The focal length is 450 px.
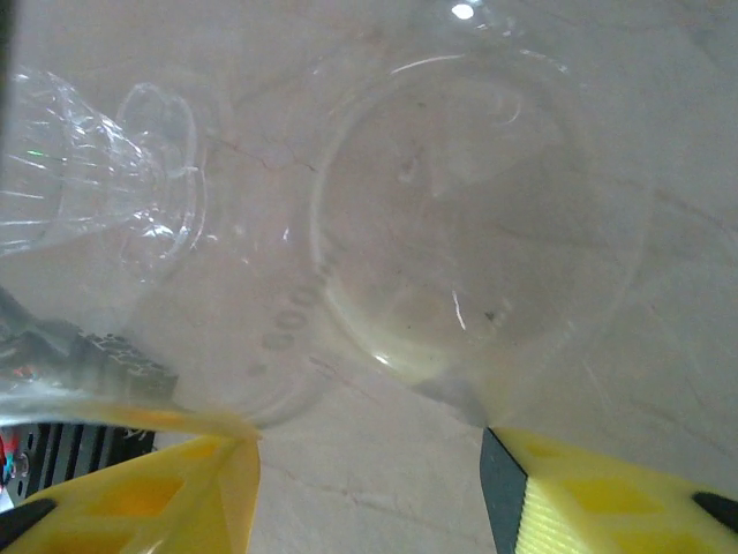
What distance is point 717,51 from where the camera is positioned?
91 millimetres

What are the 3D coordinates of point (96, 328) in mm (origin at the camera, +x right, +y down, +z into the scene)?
(-151, 28, 255)

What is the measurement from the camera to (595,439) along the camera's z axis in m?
0.102

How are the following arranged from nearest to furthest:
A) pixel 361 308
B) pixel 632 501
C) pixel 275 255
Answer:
1. pixel 632 501
2. pixel 361 308
3. pixel 275 255

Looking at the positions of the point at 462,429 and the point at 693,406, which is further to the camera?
the point at 462,429

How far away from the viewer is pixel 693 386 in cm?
9.1

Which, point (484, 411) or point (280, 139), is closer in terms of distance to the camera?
point (484, 411)

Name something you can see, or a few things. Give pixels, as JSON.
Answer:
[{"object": "clear carafe", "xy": [460, 219]}]

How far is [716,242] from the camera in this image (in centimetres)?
9.0

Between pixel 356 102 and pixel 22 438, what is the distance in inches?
12.39

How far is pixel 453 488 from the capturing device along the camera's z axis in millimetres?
121

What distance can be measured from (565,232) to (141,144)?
0.683ft

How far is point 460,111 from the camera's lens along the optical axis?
12.4 cm

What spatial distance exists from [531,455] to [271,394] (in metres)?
0.109

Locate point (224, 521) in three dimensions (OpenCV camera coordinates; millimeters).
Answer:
(-22, 39, 72)

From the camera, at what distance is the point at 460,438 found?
0.121m

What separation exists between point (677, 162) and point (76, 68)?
322 millimetres

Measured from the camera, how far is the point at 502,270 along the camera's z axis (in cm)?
11.6
